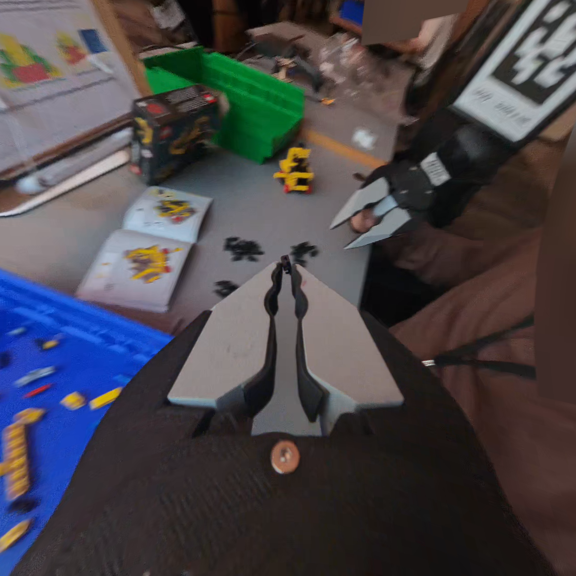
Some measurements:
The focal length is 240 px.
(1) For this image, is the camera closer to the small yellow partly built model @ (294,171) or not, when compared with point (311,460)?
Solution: no
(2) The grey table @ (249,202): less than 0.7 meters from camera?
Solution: yes
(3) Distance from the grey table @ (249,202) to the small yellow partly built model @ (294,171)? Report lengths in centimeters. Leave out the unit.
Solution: 12.0
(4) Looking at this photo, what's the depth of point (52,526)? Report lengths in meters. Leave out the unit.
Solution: 0.044
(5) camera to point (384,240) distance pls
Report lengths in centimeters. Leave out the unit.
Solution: 48.1
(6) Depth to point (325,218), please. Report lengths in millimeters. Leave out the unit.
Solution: 486
